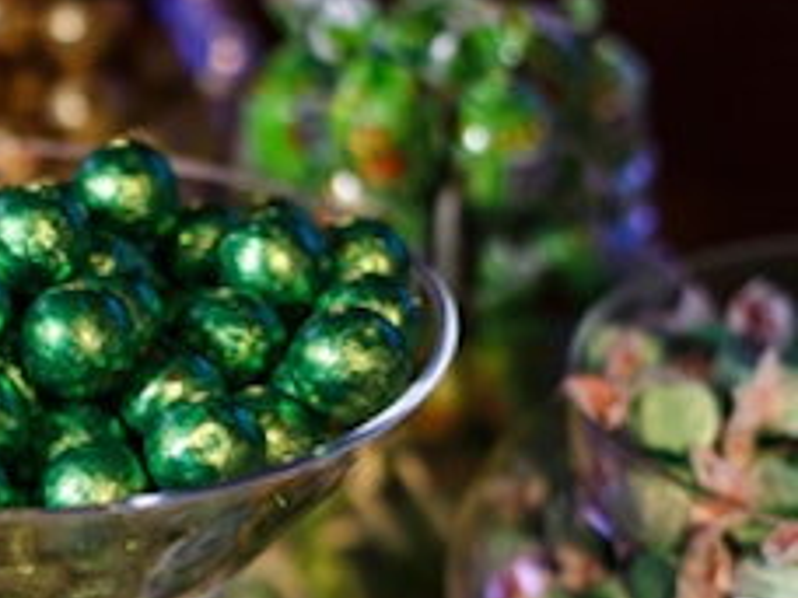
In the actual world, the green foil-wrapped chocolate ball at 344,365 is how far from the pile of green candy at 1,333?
Taking depth into account, the green foil-wrapped chocolate ball at 344,365 and the pile of green candy at 1,333 are 2.7 inches apart.
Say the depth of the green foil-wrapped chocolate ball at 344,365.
The range from the camera to the green foil-wrapped chocolate ball at 344,365 is 33.3 inches.
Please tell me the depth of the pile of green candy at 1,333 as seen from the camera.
From the viewpoint of this photo, the pile of green candy at 1,333 is 33.6 inches away.
